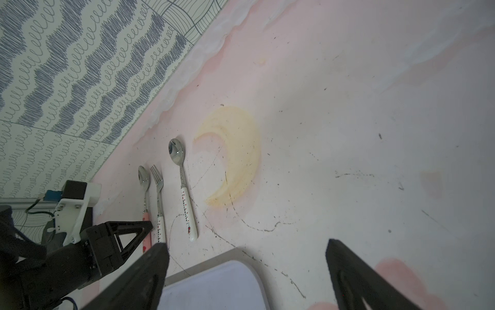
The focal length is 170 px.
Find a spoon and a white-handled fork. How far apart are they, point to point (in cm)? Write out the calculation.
Spoon: at (176, 150), depth ≈ 32.6 cm
White-handled fork: at (157, 176), depth ≈ 36.9 cm
Gap across the image ≈ 7.7 cm
Depth gap = 36.9 - 32.6 = 4.3 cm
Distance = sqrt(gap across the image^2 + depth gap^2) = sqrt(7.7^2 + 4.3^2) = 8.8 cm
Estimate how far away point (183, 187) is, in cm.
30.3
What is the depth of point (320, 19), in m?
0.224
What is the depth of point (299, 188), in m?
0.195
